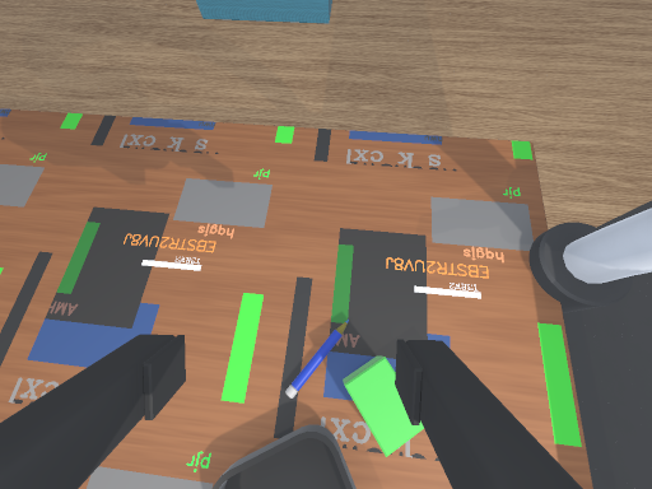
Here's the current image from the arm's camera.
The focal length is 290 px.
Estimate depth: the pen @ (316, 361). Answer in a sentence.
The camera sees the pen @ (316, 361) at a depth of 27.9 centimetres.

I want the one farther from the camera, the block @ (381, 404) or the spot at pixel (308, 386). Answer in a sentence.
Of the pair the block @ (381, 404) and the spot at pixel (308, 386), the one farther out is the spot at pixel (308, 386).

Tell me the distance from the viewpoint to the spot at pixel (417, 255). Answer in a sentence.
Seen from the camera, the spot at pixel (417, 255) lies at a depth of 32.3 centimetres.

The spot at pixel (445, 145) is how far from the block @ (381, 404)? Answer in a sentence.
Measured in 3D, the distance from the block @ (381, 404) to the spot at pixel (445, 145) is 31.3 centimetres.

Which is at a greater distance from the camera, the spot at pixel (367, 401) or the spot at pixel (441, 21)? Answer in a sentence.
From the camera's viewpoint, the farther of the spot at pixel (367, 401) and the spot at pixel (441, 21) is the spot at pixel (441, 21).

Between the spot at pixel (331, 262) and the spot at pixel (445, 145), which is at greater depth? Answer in a sentence.
Of the spot at pixel (331, 262) and the spot at pixel (445, 145), the more distant from the viewpoint is the spot at pixel (445, 145).

